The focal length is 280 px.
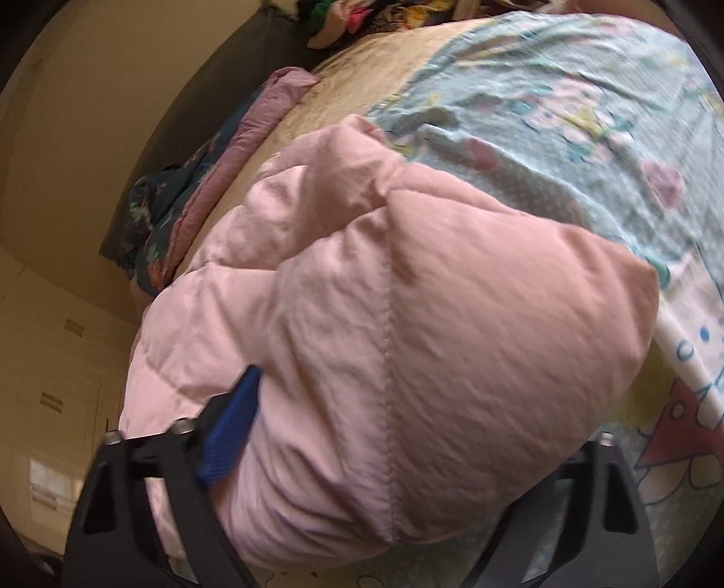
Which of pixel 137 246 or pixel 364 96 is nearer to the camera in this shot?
pixel 364 96

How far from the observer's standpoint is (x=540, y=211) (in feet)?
0.381

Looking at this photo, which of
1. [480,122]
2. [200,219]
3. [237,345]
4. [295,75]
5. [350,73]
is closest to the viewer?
[237,345]

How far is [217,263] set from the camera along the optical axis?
0.145 metres

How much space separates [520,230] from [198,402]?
0.151 metres

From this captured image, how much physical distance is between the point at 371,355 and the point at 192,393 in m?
0.106

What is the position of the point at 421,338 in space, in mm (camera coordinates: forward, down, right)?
(60, 9, 14)

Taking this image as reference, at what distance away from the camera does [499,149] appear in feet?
0.467

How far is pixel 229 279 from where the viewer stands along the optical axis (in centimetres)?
12.9

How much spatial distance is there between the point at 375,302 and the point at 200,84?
1.964 m

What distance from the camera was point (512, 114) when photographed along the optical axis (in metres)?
0.152

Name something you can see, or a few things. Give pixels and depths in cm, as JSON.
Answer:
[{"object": "pink quilted comforter", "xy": [407, 343], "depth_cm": 6.2}, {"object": "light-blue cartoon-print sheet", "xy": [565, 149], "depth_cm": 11.4}]

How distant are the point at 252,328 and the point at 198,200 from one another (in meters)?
1.060

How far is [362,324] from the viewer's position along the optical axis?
73 millimetres

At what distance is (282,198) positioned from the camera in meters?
0.129

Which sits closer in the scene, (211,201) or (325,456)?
(325,456)

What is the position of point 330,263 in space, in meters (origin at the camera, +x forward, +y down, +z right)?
(0.087, -0.011, -0.009)

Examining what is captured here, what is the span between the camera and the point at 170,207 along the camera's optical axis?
1047 millimetres
